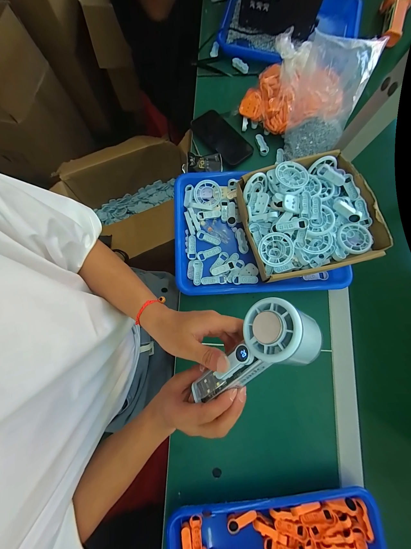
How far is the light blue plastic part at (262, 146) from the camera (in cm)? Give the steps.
Edge pixels: (258, 133), (266, 155)
Physical size ≈ 5.3 cm
Size in the image = √((266 − 258)² + (155 − 133)²) = 23 px
Focal length ≈ 200 px
Distance from the camera = focal length × physical size ÷ size in the image = 200 × 5.3 ÷ 23 = 46.1 cm
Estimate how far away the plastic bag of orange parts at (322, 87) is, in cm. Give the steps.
Edge pixels: (345, 38), (285, 159)
Physical size ≈ 25.7 cm
Size in the image = √((345 − 285)² + (159 − 38)²) = 135 px
Distance from the camera = focal length × physical size ÷ size in the image = 200 × 25.7 ÷ 135 = 38.1 cm
